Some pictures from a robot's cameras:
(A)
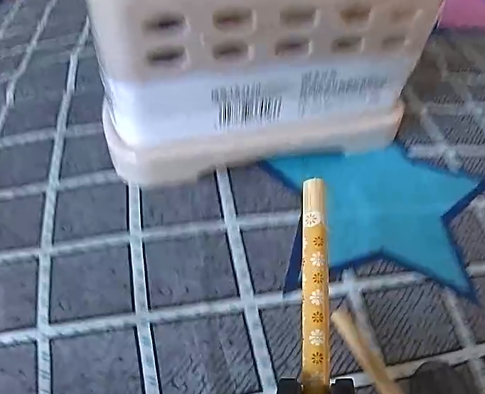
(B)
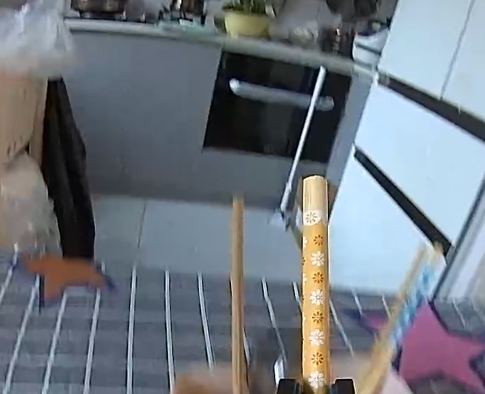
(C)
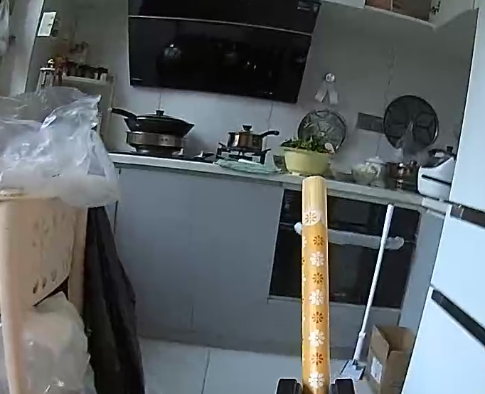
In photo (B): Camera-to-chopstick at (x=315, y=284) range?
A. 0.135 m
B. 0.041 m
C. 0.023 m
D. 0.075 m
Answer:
A
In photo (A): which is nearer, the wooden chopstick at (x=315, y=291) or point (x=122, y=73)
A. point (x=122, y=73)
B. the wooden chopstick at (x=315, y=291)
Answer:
B
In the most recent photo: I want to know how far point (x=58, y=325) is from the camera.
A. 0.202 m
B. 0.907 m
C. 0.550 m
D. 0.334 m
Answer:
C
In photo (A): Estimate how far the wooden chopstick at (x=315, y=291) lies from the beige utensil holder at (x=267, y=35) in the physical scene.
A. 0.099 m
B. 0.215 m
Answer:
A
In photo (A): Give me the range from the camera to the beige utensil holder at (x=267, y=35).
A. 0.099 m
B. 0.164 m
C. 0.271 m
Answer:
B
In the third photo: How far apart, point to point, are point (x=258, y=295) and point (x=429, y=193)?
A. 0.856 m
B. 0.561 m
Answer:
A
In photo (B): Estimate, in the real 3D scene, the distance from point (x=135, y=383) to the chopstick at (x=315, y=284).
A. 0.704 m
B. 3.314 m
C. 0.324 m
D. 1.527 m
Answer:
C
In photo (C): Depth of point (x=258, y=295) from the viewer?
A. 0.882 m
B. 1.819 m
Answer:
B
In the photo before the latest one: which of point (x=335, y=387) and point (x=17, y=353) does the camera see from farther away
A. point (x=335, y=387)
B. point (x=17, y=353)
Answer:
B
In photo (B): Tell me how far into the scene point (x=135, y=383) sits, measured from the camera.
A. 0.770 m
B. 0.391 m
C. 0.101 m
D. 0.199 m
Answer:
B
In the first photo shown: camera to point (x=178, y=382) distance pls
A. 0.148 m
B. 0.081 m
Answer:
A
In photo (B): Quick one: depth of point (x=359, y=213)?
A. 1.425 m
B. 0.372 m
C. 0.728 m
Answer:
A
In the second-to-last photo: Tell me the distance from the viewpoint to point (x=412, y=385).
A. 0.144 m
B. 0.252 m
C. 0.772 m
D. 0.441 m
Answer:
D
